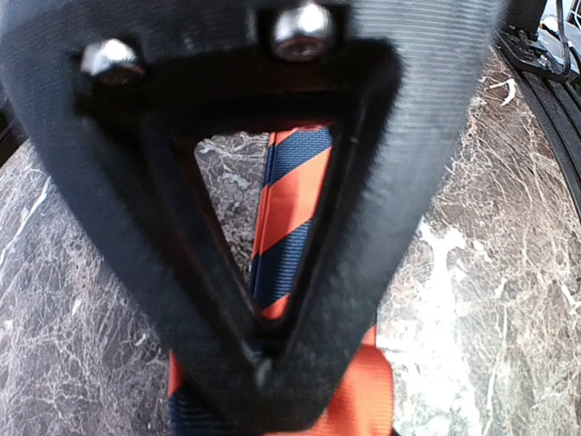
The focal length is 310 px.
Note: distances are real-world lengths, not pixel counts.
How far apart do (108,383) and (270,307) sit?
75mm

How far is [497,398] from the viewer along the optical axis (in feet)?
0.282

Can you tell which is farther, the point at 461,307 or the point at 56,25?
the point at 461,307

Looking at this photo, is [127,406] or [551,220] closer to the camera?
[127,406]

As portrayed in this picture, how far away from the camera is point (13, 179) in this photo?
17.5 centimetres

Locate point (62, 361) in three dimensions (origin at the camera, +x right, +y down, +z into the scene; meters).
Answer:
(-0.098, 0.064, 0.105)

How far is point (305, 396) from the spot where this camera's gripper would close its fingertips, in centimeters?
4.9

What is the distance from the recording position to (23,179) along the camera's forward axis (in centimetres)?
17.3

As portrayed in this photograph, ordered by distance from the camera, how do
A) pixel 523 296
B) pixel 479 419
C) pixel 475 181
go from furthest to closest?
pixel 475 181, pixel 523 296, pixel 479 419

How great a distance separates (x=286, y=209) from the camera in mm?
129

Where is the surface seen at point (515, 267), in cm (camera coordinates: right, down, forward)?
(10.6, 2.2, 11.4)

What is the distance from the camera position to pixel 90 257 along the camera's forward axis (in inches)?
5.25

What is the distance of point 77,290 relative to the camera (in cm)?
12.4

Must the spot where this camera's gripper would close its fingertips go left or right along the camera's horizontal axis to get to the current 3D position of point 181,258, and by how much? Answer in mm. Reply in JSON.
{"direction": "left", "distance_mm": 17}

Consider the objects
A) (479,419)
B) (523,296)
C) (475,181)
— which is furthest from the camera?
(475,181)

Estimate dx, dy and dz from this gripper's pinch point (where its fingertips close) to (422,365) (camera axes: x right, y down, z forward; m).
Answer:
(0.049, 0.000, 0.006)

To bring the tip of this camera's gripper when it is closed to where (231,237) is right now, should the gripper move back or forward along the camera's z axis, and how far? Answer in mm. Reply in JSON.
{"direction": "forward", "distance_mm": 42}

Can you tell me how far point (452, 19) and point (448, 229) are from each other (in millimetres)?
119

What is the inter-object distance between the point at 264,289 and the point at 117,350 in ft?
0.222

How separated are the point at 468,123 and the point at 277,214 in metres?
0.139

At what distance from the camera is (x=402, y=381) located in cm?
9.6

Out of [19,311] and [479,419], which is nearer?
[479,419]

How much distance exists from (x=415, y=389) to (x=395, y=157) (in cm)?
9.7

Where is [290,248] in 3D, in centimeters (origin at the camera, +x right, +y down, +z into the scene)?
(0.3, 1.1, 12.0)

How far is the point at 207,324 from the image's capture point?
4.4cm

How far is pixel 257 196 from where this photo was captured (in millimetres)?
145
